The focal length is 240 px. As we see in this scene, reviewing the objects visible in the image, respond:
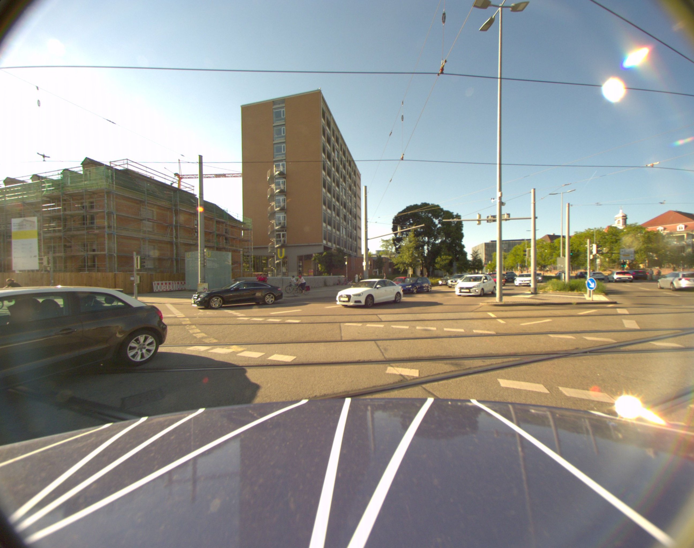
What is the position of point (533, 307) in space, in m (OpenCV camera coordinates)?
(8.38, 1.41, 11.03)

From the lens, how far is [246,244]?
5219 cm

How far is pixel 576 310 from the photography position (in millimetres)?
10828

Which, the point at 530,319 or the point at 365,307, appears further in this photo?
the point at 365,307

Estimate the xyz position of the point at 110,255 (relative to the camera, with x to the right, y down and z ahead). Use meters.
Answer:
(-22.88, -2.09, 23.44)

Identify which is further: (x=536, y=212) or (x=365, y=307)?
(x=536, y=212)

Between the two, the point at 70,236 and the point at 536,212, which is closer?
the point at 536,212

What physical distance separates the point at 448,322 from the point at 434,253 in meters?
52.6

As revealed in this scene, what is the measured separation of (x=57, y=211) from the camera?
89.7 ft

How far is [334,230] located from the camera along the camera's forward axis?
57154 millimetres

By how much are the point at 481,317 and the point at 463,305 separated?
3802 millimetres

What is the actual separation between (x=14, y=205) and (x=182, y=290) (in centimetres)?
2106

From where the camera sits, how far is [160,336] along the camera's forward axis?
449 cm

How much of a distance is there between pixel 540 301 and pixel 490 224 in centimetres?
740

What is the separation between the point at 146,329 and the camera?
434 cm

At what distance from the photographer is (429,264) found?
6003cm

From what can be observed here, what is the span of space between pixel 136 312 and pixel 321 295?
1759 centimetres

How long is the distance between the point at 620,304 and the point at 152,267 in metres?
40.3

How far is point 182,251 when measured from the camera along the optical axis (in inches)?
1215

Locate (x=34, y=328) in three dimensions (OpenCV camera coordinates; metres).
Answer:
(-4.28, 0.70, 3.32)

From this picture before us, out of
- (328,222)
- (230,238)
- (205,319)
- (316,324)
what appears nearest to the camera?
(316,324)

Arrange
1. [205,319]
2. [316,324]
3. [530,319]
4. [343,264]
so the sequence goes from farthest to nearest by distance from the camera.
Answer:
1. [343,264]
2. [205,319]
3. [530,319]
4. [316,324]

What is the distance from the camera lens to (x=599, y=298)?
16.4 metres
